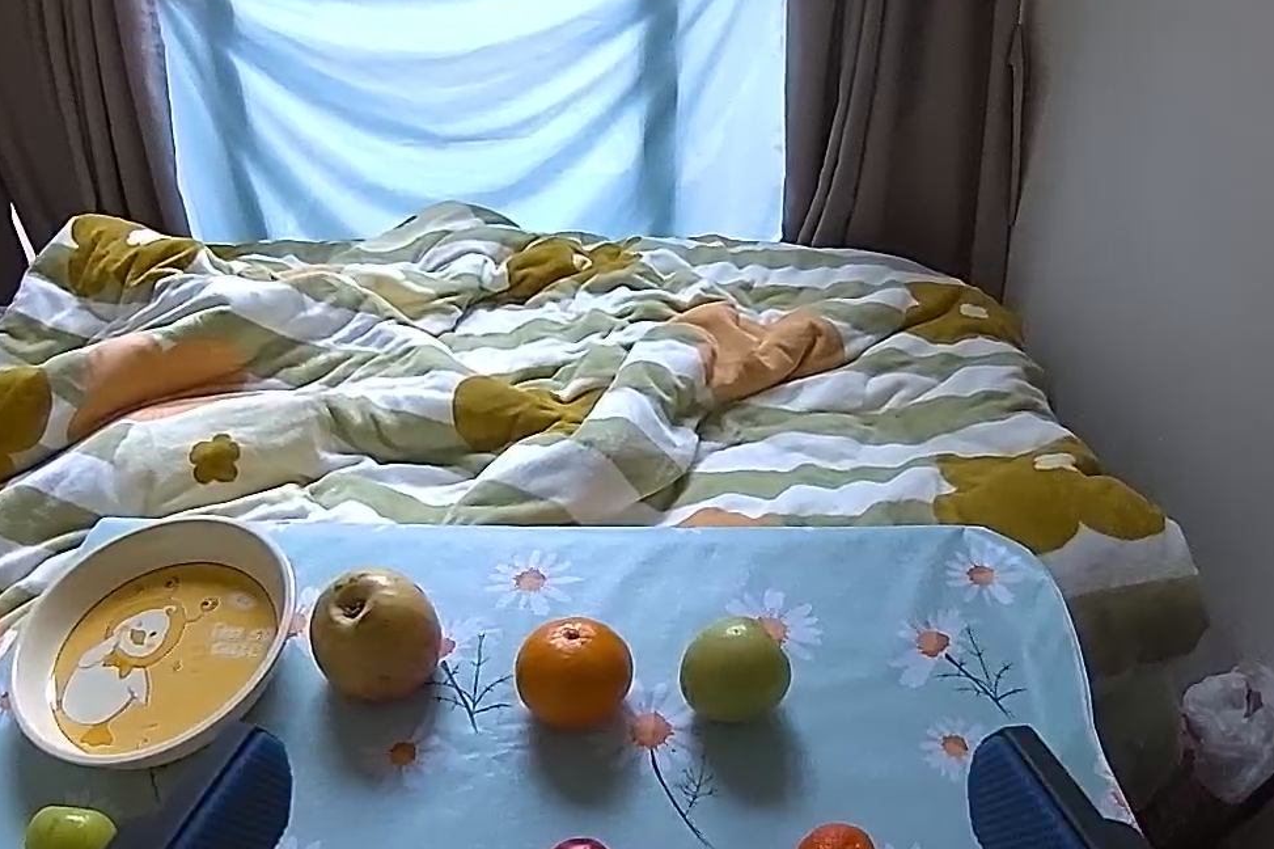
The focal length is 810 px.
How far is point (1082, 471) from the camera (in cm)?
71.1
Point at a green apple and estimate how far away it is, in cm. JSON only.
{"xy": [736, 667], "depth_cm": 38.4}
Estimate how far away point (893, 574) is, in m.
0.493
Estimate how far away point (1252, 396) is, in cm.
72.5
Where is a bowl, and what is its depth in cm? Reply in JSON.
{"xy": [147, 650], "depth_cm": 43.3}
